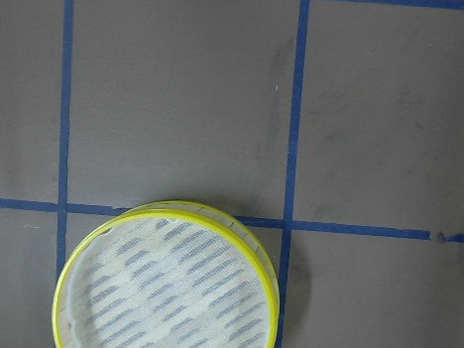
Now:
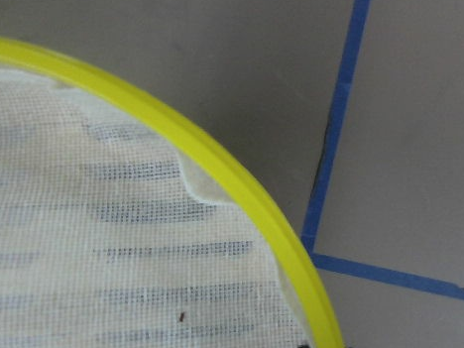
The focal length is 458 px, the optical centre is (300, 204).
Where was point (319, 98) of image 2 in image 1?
out of view
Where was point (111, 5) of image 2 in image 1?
[377, 108]
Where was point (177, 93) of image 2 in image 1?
[421, 153]
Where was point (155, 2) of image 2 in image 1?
[402, 102]
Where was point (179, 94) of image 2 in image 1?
[422, 154]
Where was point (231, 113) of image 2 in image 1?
[455, 160]
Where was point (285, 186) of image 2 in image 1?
out of view
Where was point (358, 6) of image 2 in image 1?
out of view
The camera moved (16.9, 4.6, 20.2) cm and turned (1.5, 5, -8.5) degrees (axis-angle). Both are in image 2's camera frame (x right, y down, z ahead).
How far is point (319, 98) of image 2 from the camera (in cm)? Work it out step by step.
In image 1: out of view, so can't triangulate
Depth by eye ≈ 29.8 cm
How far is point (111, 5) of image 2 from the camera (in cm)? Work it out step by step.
In image 1: (377, 108)
Lens distortion: small
Corrected for the turn = (377, 108) rotated by (-1.5, -5, 8.5) degrees = (348, 131)
Parallax in x = 348 − 111 = 237 px
Pixels from centre = 348 − 300 = 48 px
Depth = (focal length × move right − pixels from centre × move ahead) / parallax = (458 × 16.9 − 48 × 20.2) / 237 = (7740.2 − 969.6) / 237 = 6770.6 / 237 = 28.6 cm
